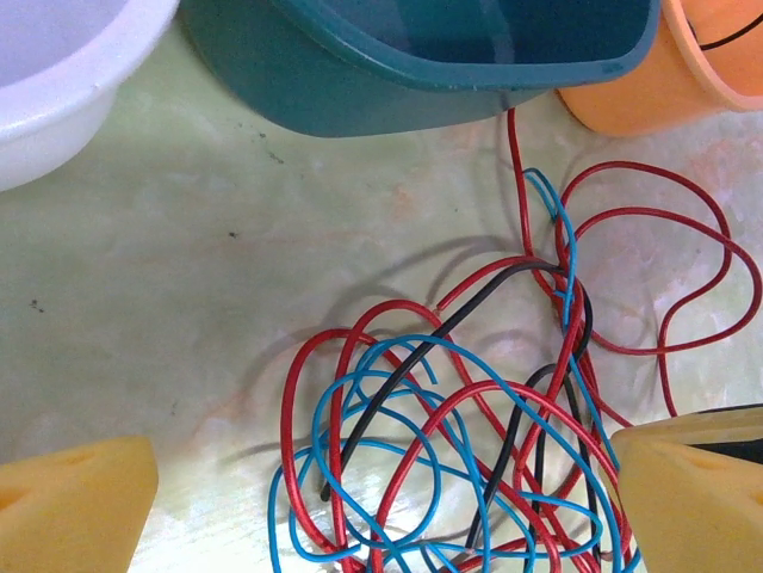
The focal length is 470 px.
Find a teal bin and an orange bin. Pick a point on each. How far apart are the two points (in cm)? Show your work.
Teal bin: at (329, 68), depth ≈ 10.8 cm
Orange bin: at (684, 82), depth ≈ 18.7 cm
Offset in the image plane ≈ 13.8 cm
Depth offset = 18.7 - 10.8 = 7.9 cm
Straight-line distance = sqrt(offset in the image plane^2 + depth offset^2) = sqrt(13.8^2 + 7.9^2) = 15.9 cm
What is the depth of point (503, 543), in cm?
18.4
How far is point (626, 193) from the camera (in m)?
0.259
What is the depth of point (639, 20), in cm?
16.1
